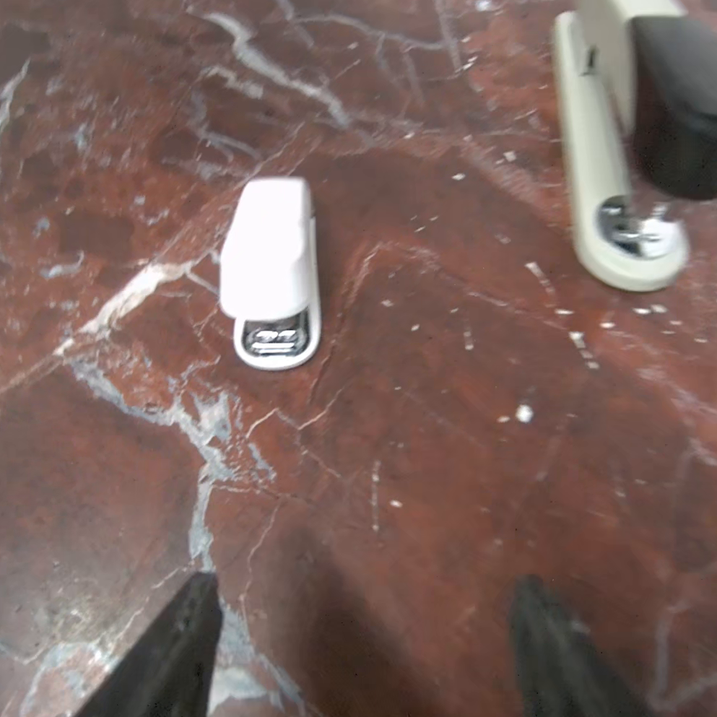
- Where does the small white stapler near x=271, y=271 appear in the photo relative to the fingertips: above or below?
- Above.
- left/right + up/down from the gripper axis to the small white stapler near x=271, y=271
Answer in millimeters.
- 23mm to the left / 36mm up.
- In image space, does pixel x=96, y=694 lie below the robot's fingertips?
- Yes.
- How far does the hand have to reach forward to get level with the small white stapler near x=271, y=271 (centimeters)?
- 6.7cm.
